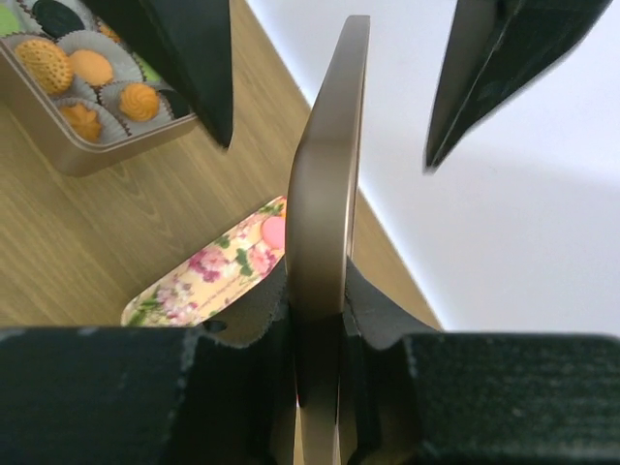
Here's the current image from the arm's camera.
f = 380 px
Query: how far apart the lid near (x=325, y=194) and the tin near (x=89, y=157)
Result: 332 mm
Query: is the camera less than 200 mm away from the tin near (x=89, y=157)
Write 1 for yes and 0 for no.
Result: 0
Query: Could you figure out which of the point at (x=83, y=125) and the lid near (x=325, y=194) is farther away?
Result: the point at (x=83, y=125)
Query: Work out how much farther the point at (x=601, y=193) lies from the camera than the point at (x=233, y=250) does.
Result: 110 mm
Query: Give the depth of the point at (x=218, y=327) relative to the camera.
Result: 86 mm
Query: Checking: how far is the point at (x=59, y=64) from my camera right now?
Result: 345 mm
